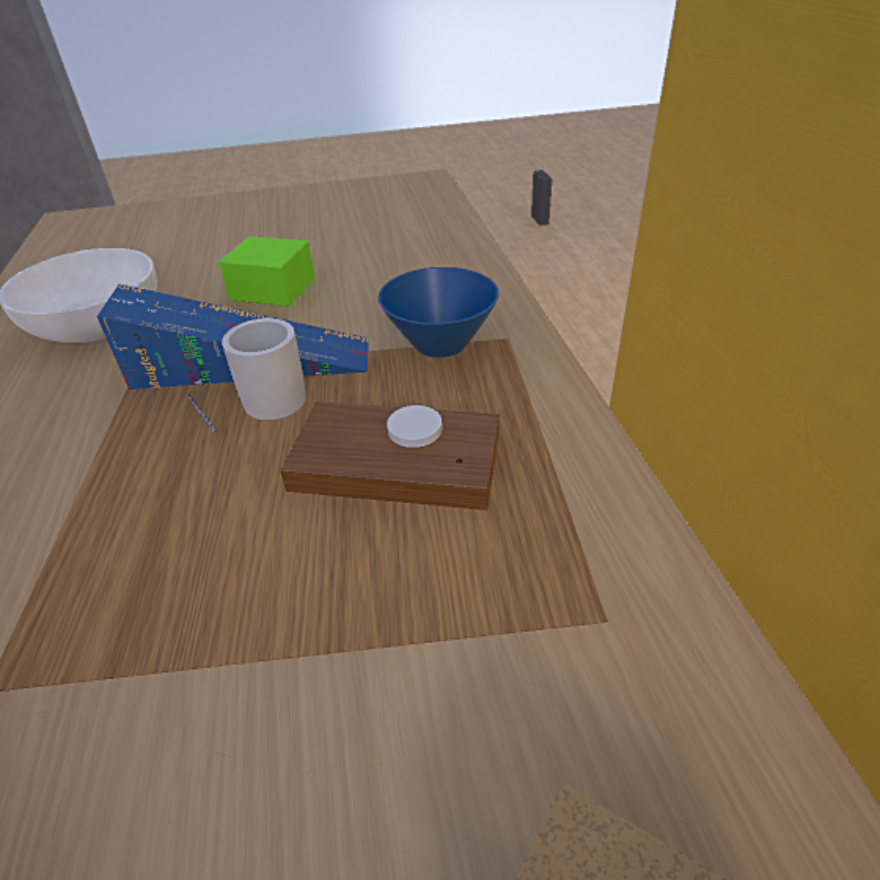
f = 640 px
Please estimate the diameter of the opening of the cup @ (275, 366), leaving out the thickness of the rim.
Around 1.8 inches
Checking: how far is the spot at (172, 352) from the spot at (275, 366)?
Around 4.4 inches
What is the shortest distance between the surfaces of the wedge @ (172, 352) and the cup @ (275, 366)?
Around 0.2 inches
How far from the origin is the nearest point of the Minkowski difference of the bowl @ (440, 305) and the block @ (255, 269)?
Around 4.8 inches
